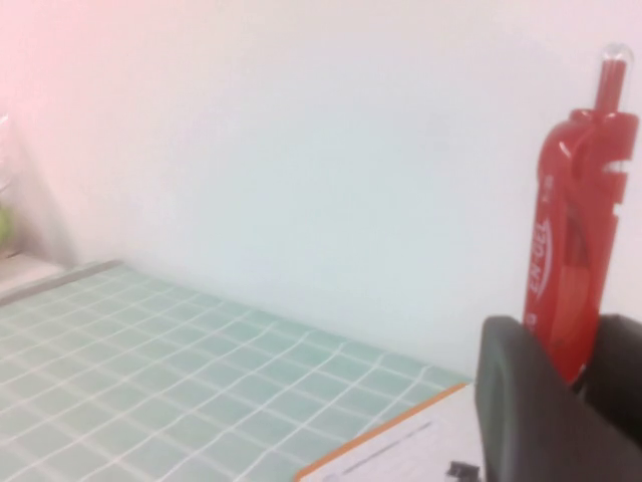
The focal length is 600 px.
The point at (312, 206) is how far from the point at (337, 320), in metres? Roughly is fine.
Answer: 0.13
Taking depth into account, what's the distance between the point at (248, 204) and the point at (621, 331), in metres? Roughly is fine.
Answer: 0.59
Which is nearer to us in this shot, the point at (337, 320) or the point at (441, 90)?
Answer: point at (441, 90)
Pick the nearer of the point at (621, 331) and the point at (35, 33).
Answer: point at (621, 331)
